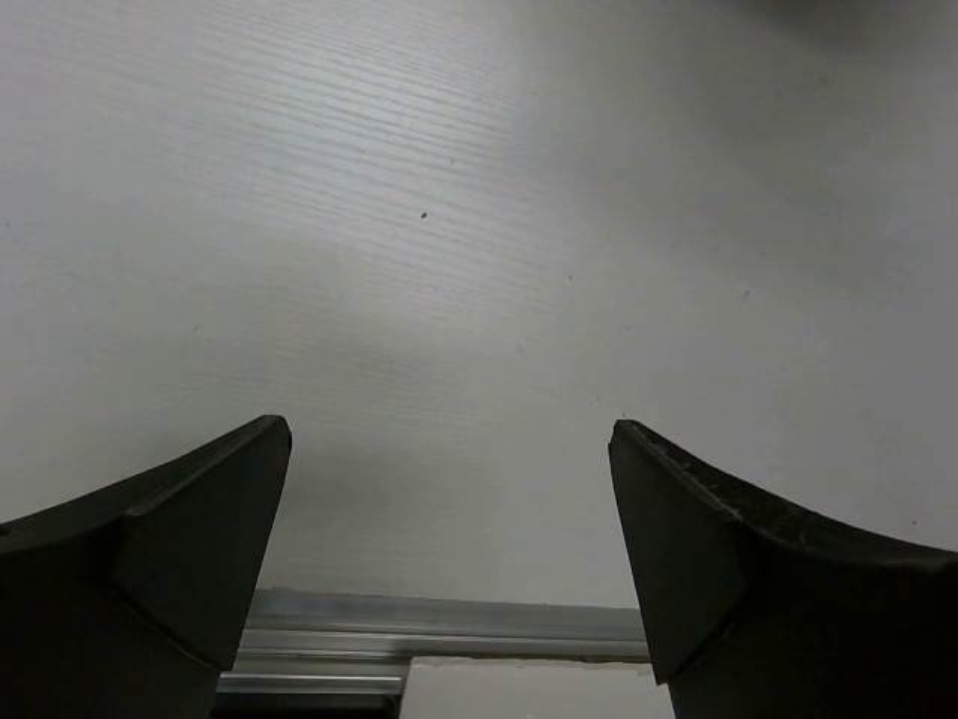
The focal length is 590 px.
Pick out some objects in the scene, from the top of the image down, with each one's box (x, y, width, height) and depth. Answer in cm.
- white board: [0, 0, 958, 607]; 27.1 cm
- silver metal rail: [219, 590, 429, 107]; 28.7 cm
- white board: [401, 659, 274, 60]; 30.0 cm

